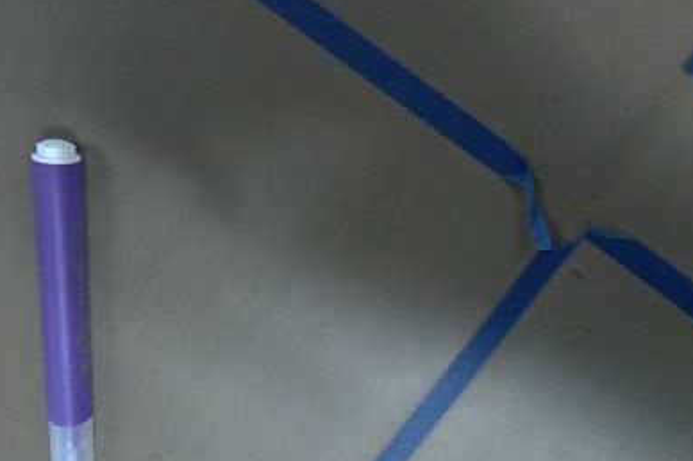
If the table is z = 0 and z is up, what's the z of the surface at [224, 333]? about 0.0 cm
